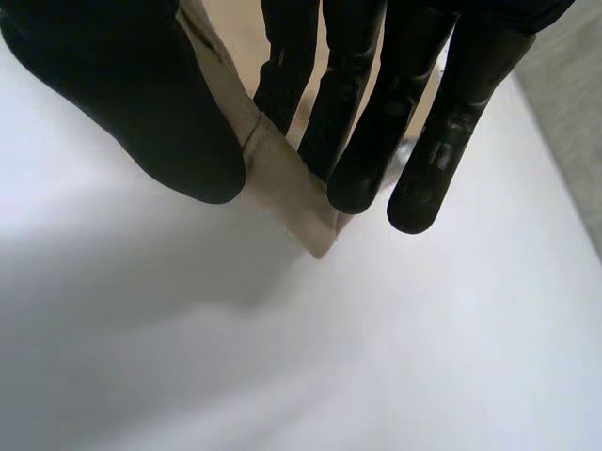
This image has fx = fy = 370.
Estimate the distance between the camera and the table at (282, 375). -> 0.215 m
